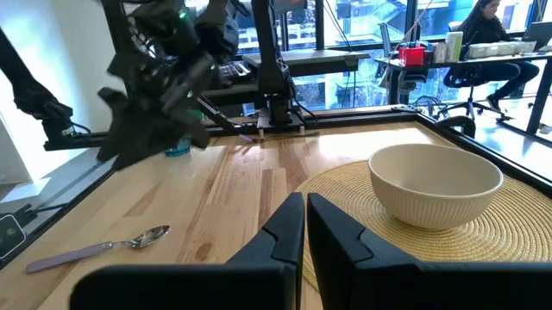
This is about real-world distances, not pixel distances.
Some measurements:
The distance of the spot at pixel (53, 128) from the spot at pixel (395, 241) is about 87 centimetres.
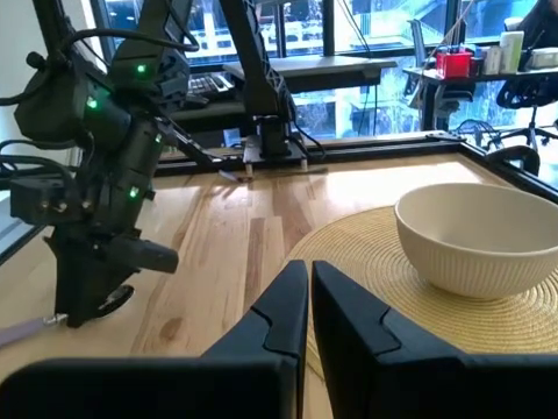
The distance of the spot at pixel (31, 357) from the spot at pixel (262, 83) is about 51 centimetres.
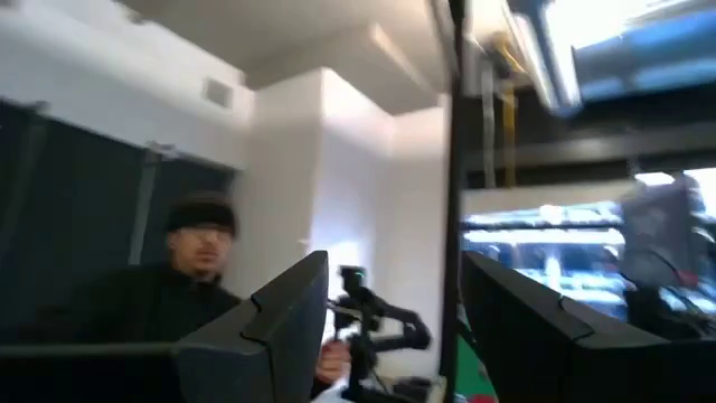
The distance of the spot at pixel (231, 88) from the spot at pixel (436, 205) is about 157 centimetres.
